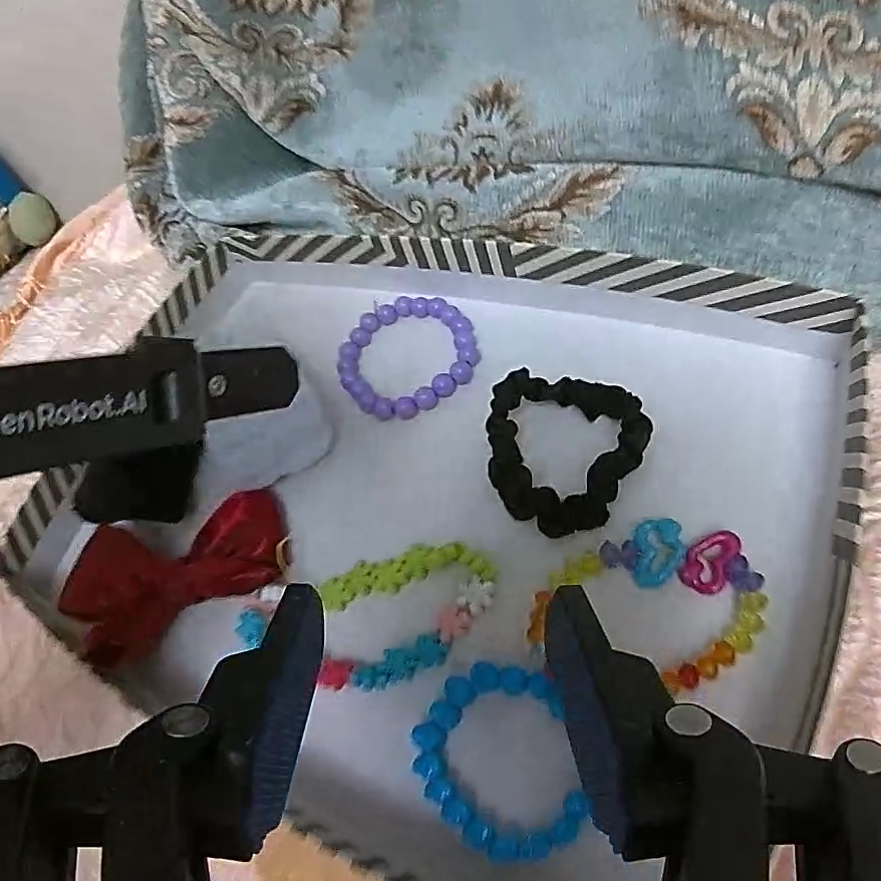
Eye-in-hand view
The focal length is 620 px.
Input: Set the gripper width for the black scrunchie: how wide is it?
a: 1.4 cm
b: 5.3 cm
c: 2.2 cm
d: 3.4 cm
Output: b
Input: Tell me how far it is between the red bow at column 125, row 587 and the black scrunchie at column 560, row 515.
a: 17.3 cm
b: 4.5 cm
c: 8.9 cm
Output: a
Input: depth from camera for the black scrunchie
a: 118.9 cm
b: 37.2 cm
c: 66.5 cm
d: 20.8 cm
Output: d
